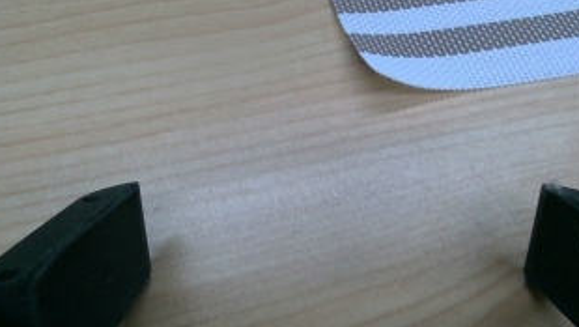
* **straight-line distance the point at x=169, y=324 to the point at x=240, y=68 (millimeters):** 76
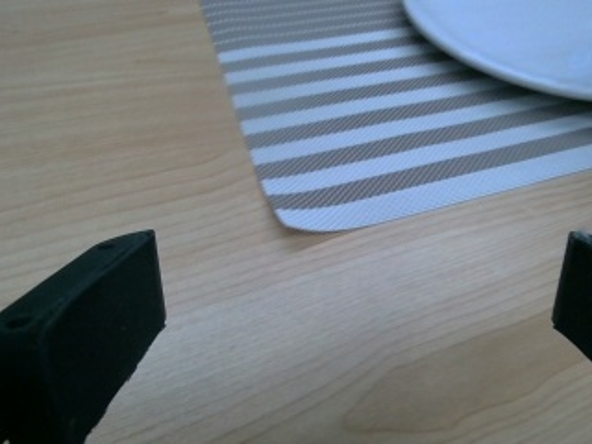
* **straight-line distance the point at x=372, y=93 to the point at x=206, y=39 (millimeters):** 114
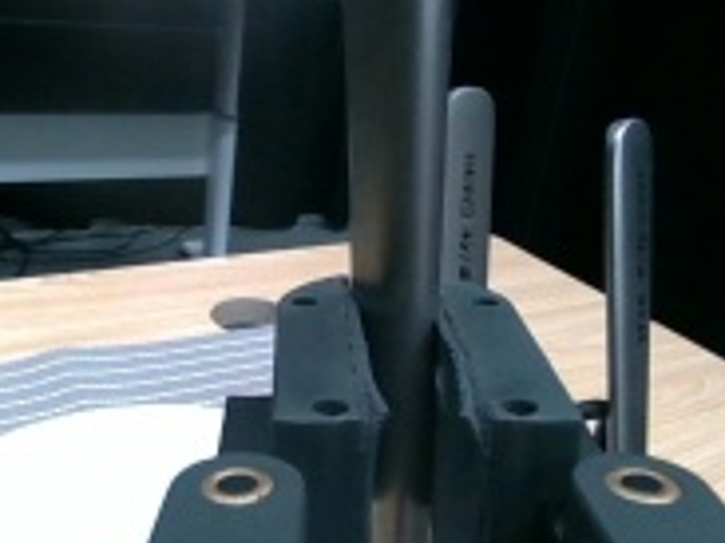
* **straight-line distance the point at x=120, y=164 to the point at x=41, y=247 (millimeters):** 333
